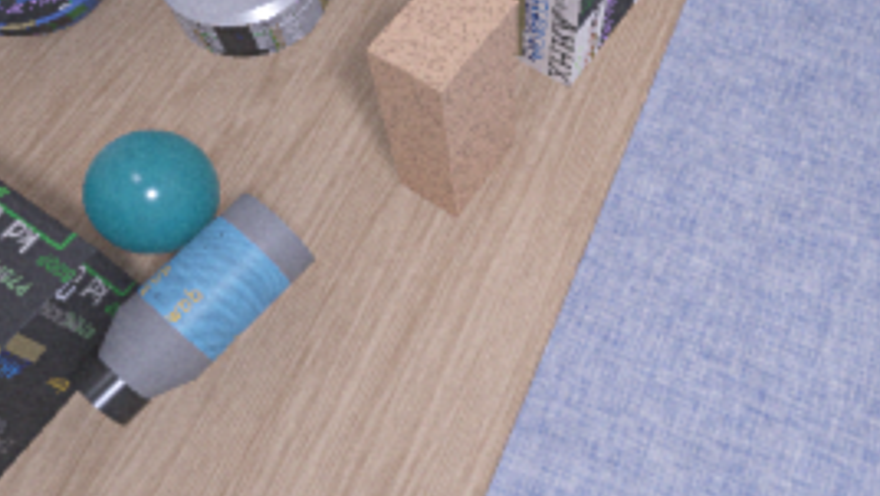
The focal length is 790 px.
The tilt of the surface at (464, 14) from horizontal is 0°.
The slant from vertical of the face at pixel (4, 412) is 0°.
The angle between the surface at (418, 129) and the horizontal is 90°.
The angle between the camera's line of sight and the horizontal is 67°.
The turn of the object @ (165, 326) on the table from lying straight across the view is 49°.
